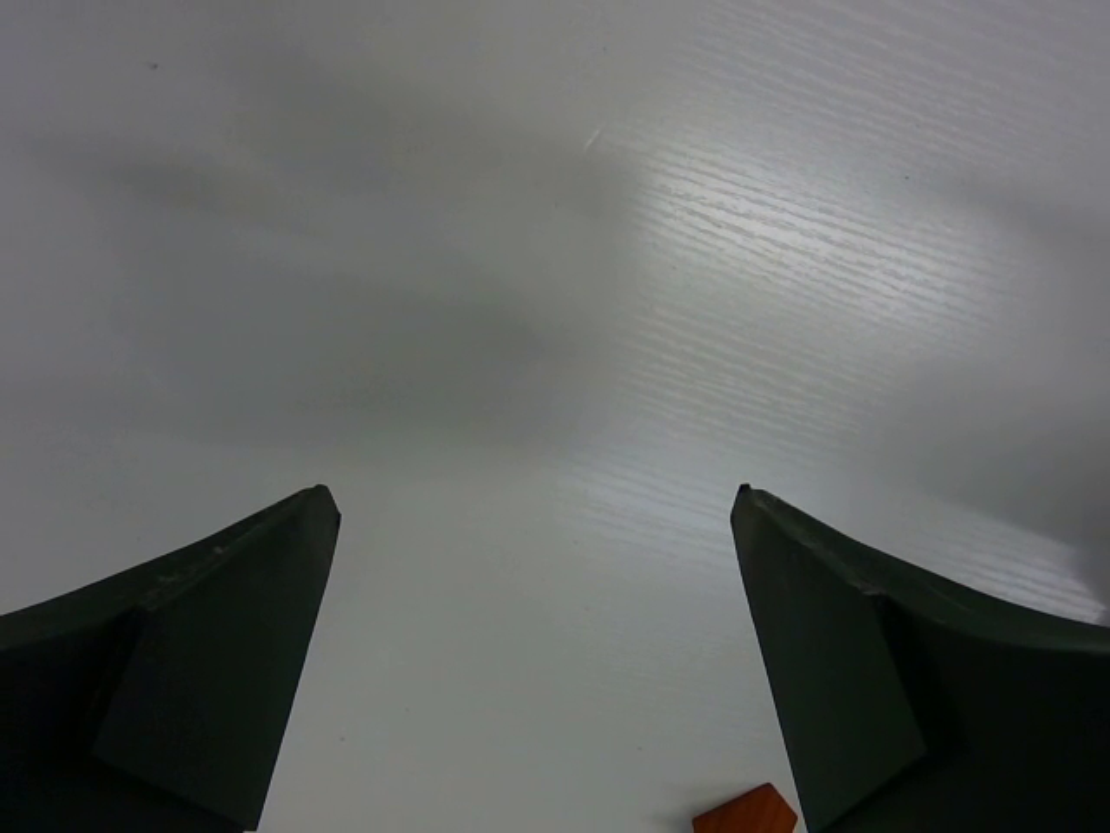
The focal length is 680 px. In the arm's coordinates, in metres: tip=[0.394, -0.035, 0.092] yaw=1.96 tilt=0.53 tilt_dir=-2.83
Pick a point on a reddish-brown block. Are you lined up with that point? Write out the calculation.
Reddish-brown block: at (753, 806)
Where the gripper would land: (530, 388)
Offset right in the picture ≈ 0.096 m
Offset up in the picture ≈ -0.199 m
Picture right, in the arm's axes = (cos(yaw), sin(yaw)) = (cos(1.96), sin(1.96)) = (-0.379, 0.925)
Picture up, in the arm's axes = (-sin(yaw), cos(yaw)) = (-0.925, -0.379)
Move = offset right × picture right + offset up × picture up = 0.096 × (-0.379, 0.925) + (-0.199) × (-0.925, -0.379) = (0.148, 0.164) m
Goal = tip + move = (0.394, -0.035) + (0.148, 0.164) = (0.542, 0.129) m
Distance to move = √(0.148² + 0.164²) = 0.221 m
Lined up (within 0.02 m)? 0.221 ≥ 0.02, so no
